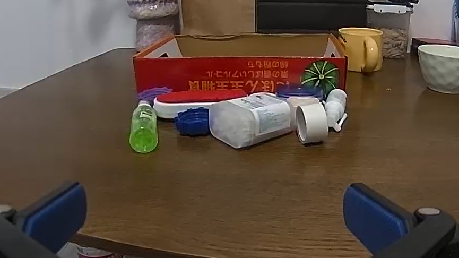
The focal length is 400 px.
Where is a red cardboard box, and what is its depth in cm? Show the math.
Pixel: (255, 62)
Edge pixels: (133, 63), (346, 63)
Apparent span = 346 - 133 = 213 px
Real span ≈ 32.8 cm
Distance = focal length × real span / apparent span = 400 × 32.8 / 213 = 61.6 cm
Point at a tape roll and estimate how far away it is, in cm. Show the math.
Pixel: (311, 120)
Edge pixels: (308, 105), (315, 143)
Apparent span = √((315 - 308)² + (143 - 105)²) = 39 px
Real span ≈ 4.4 cm
Distance = focal length × real span / apparent span = 400 × 4.4 / 39 = 45.1 cm
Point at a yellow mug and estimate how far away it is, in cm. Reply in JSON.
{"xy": [364, 43], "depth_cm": 72.3}
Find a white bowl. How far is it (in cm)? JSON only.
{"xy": [449, 67], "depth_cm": 56.9}
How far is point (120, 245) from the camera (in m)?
0.291
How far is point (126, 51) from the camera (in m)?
1.068
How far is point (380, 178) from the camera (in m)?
0.359
